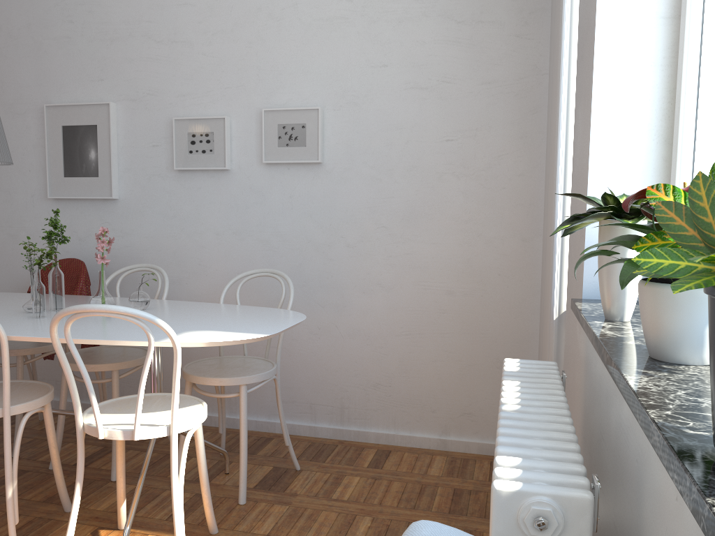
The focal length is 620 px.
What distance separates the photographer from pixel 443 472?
285 centimetres

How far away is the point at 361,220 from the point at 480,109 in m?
0.79

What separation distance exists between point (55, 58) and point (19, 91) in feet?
1.00

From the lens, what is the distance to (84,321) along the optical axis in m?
2.31

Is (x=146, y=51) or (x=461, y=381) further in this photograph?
(x=146, y=51)

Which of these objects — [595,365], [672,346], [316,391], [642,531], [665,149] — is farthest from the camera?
[316,391]

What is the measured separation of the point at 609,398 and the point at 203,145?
2570mm

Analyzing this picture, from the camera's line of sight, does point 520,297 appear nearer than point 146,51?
Yes

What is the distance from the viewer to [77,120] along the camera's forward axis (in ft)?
11.3

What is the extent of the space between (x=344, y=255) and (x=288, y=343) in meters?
0.57

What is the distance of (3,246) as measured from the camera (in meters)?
3.70

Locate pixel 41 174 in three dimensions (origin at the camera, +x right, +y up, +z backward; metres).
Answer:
(-1.83, 0.61, -3.58)

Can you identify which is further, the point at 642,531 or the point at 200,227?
the point at 200,227

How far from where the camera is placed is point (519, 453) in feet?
3.47

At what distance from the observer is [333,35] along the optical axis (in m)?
3.08

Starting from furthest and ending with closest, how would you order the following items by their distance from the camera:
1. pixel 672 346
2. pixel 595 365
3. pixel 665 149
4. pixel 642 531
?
pixel 665 149 → pixel 595 365 → pixel 672 346 → pixel 642 531

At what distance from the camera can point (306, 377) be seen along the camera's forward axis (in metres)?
3.29

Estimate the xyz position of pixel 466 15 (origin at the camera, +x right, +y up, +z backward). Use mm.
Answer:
(514, 1239, -2915)

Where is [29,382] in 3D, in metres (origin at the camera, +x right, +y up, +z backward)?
(-1.28, -0.41, -2.42)

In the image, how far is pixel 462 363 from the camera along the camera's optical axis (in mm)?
3077

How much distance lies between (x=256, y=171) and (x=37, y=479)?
70.0 inches

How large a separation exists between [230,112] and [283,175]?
1.45 ft

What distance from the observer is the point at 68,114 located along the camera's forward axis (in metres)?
3.45
